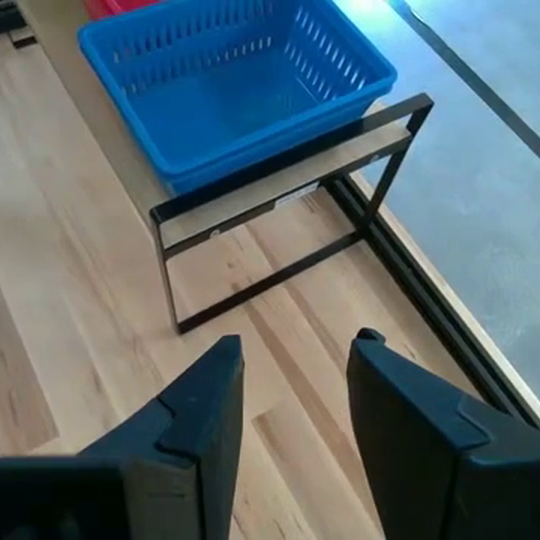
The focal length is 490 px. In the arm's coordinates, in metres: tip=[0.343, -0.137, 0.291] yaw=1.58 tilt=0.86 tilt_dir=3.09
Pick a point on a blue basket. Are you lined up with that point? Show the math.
Blue basket: at (237, 75)
Spot straight below the gripper: (239, 484)
Gap right in the image ≈ -0.015 m
Gap up in the image ≈ 0.251 m
Image right, in the arm's axes = (cos(yaw), sin(yaw)) = (cos(1.58), sin(1.58)) = (-0.009, 1.000)
Image up, in the arm's axes = (-sin(yaw), cos(yaw)) = (-1.000, -0.009)
Move = gap right × image right + gap up × image up = -0.015 × (-0.009, 1.000) + 0.251 × (-1.000, -0.009) = (-0.251, -0.017) m
Target = tip + move = (0.343, -0.137) + (-0.251, -0.017) = (0.092, -0.154) m
Distance to move = √((-0.251)² + (-0.017)²) = 0.252 m
Lined up (within 0.02 m)? 0.252 ≥ 0.02, so no
